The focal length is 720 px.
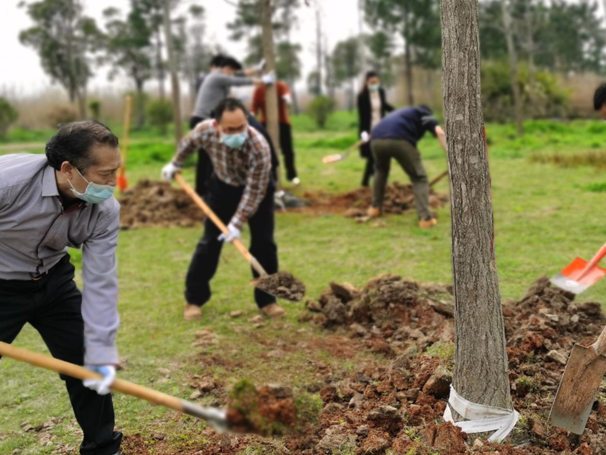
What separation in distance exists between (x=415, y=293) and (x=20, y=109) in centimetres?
2908

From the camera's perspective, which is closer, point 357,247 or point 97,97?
point 357,247

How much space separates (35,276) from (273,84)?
7.76 metres

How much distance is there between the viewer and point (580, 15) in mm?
37993

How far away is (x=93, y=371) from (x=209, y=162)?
5.28 m

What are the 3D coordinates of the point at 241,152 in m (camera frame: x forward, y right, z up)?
(5.83, -0.49, 0.60)

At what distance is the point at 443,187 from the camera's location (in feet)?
40.0

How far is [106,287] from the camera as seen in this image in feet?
10.5

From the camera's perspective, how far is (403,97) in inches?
1369

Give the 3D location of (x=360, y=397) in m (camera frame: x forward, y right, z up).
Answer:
(4.02, 0.32, -0.93)

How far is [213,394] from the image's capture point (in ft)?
14.9

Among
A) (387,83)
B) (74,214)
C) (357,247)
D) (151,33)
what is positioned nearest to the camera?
(74,214)

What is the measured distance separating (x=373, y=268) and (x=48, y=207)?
4.57 meters

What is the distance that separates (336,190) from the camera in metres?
12.1

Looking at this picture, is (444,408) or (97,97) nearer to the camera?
(444,408)

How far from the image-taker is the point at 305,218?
32.8 ft

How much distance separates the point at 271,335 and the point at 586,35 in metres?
37.4

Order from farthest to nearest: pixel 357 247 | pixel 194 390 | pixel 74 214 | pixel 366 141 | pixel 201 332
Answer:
1. pixel 366 141
2. pixel 357 247
3. pixel 201 332
4. pixel 194 390
5. pixel 74 214

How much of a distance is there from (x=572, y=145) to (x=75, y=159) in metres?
15.7

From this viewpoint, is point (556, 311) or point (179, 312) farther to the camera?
point (179, 312)

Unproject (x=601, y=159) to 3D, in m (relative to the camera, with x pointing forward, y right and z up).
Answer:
(13.79, 5.91, 1.34)

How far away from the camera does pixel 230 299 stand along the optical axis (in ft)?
21.5

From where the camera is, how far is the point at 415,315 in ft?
17.1
